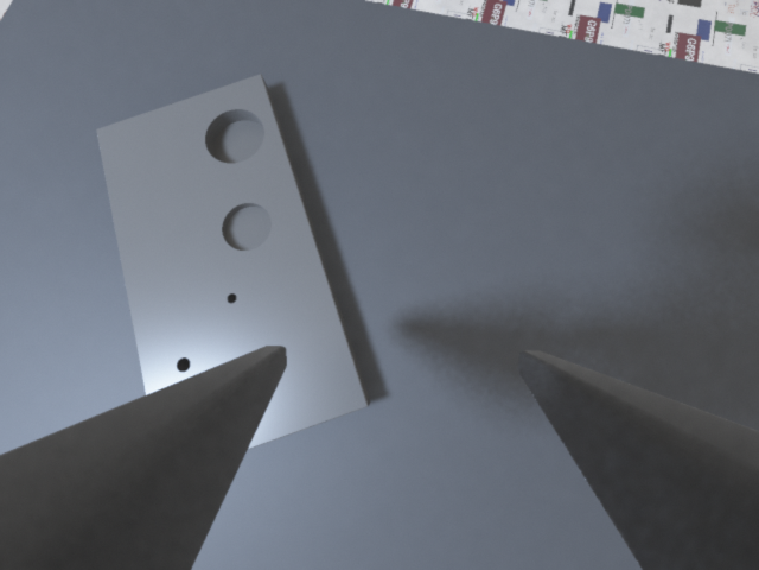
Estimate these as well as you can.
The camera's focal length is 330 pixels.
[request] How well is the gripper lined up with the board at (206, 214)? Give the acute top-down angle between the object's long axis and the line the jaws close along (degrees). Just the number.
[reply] 70
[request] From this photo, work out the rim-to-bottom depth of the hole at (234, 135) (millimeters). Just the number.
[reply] 9
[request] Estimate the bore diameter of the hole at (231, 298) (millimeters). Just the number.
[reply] 5
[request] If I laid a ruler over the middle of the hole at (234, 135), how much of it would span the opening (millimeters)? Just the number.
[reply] 34
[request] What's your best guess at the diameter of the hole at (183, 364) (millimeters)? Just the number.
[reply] 7
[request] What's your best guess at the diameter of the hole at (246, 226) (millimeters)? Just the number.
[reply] 27
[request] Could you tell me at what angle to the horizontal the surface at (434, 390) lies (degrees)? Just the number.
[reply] 0
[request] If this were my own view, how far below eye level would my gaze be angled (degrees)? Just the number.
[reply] 78
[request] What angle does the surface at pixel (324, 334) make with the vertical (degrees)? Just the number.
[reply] 90
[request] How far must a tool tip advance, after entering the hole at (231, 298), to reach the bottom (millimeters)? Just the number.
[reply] 7
